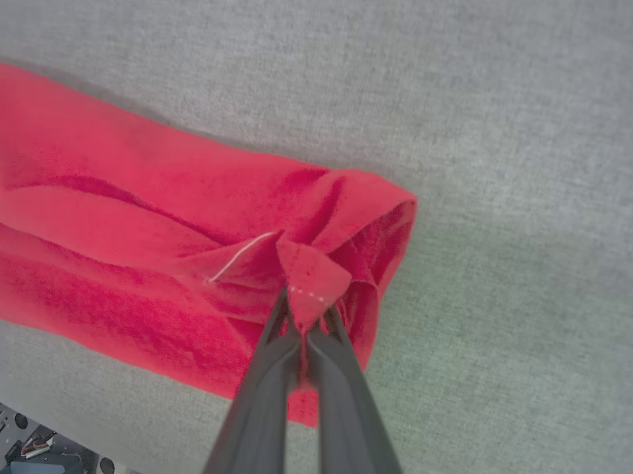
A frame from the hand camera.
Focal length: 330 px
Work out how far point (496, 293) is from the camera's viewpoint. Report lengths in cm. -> Approx. 13.3 cm
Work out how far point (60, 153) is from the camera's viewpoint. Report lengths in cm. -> Approx. 13.0 cm
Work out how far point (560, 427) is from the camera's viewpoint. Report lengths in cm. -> Approx. 13.4 cm
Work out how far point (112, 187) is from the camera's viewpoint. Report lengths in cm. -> Approx. 13.2 cm
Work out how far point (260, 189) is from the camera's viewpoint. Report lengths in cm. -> Approx. 12.8 cm
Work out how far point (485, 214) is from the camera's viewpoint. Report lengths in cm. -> Approx. 13.1 cm
